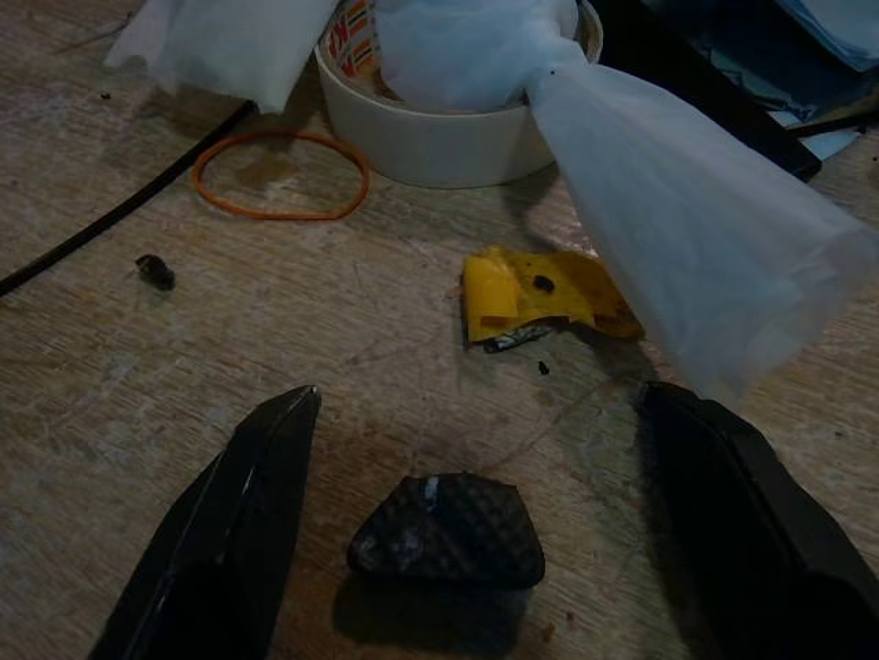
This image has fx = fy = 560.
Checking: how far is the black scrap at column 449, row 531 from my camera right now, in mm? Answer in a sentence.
The black scrap at column 449, row 531 lies at roughly 91 millimeters from the camera.
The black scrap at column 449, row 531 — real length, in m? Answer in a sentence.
Based on the photo, the length of the black scrap at column 449, row 531 is estimated at 0.029 meters.
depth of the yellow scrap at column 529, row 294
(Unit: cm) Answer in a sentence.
The yellow scrap at column 529, row 294 appears at a camera distance of 12.0 centimeters.
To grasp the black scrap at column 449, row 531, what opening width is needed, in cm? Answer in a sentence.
Measured across, the black scrap at column 449, row 531 comes to 1.8 centimeters.
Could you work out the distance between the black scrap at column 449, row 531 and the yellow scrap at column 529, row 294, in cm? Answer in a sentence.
Going straight from the black scrap at column 449, row 531 to the yellow scrap at column 529, row 294 covers 5.3 centimeters.
